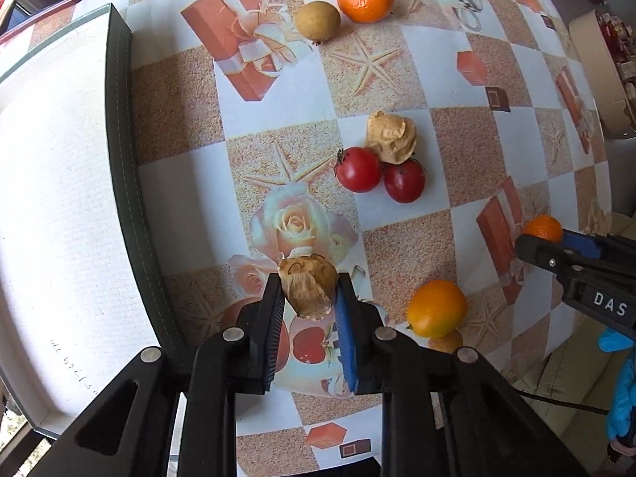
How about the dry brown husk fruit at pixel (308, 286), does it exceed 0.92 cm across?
Yes
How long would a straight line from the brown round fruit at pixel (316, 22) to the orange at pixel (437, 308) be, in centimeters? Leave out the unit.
17.5
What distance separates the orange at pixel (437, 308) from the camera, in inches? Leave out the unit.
5.4
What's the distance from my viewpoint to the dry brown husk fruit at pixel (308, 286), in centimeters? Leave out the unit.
10.2
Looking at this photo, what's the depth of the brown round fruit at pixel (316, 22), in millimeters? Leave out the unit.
125
